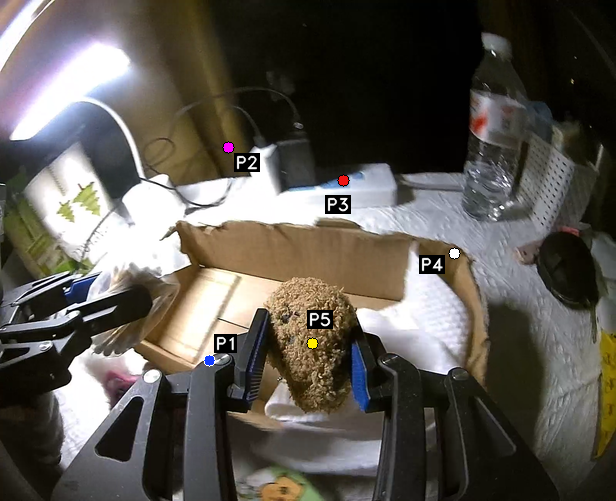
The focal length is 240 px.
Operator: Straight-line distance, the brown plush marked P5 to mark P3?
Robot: Approximately 0.246 m.
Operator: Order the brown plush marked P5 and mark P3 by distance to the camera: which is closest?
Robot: The brown plush marked P5.
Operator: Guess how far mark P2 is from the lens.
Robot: Approximately 0.479 m.
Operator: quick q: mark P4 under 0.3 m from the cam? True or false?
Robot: True.
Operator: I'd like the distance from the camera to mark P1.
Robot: Approximately 0.077 m.
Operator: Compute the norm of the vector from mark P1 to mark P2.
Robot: Approximately 0.507 m.
